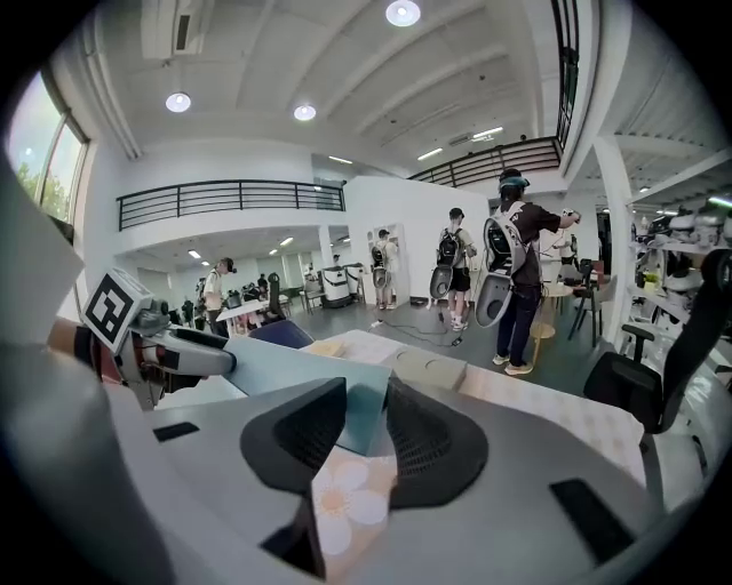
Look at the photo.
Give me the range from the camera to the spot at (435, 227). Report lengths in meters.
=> The depth is 3.299 meters.
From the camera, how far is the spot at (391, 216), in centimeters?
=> The camera is 391.8 centimeters from the spot at (391, 216).
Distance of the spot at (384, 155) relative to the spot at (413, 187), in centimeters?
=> About 443.3 centimeters apart.
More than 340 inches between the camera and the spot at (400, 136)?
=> No
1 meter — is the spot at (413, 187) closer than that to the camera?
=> No
